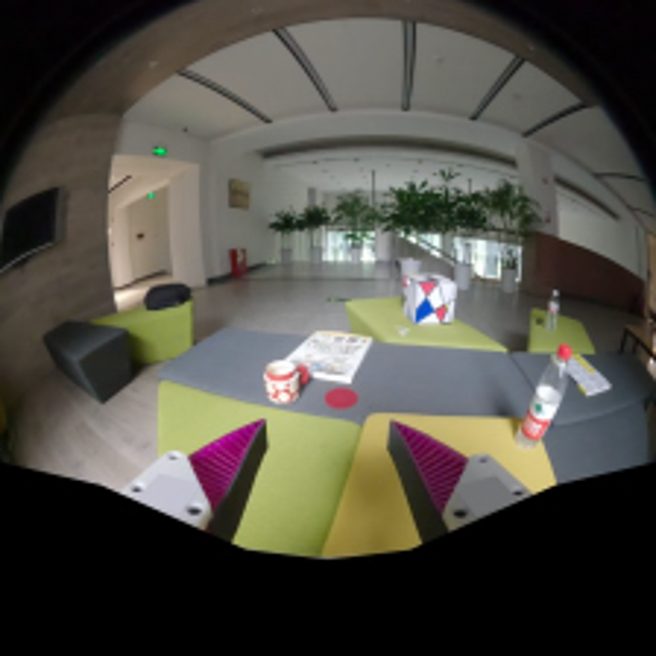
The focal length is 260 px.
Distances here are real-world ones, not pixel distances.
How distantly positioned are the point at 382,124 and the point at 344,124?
716 millimetres

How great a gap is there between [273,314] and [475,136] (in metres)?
4.99

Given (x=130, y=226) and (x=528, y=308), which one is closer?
(x=528, y=308)

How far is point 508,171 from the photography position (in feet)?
13.67

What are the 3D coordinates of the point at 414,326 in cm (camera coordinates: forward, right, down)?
(117.1, 40.7, -0.3)

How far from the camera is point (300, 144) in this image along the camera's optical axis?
499.8 cm

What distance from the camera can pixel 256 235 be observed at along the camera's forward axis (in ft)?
19.13

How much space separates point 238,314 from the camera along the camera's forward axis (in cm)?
275.8

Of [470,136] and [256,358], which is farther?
[470,136]

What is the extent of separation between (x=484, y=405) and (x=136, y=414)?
1661 mm

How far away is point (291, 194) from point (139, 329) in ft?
23.68

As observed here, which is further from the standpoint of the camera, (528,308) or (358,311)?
(528,308)

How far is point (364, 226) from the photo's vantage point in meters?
5.93

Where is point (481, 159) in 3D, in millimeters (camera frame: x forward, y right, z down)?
(4143, 3585, -3919)

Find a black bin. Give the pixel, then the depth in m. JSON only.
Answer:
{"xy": [168, 300], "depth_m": 1.609}

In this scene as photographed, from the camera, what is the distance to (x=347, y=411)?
2.092 feet

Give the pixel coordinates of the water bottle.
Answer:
(540, 399)

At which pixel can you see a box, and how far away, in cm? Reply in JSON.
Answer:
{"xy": [429, 300], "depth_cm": 112.7}

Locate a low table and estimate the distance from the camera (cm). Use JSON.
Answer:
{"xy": [352, 388], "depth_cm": 74.1}

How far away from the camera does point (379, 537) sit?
0.924ft

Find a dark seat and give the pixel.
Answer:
(92, 358)

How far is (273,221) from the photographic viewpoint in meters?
6.53
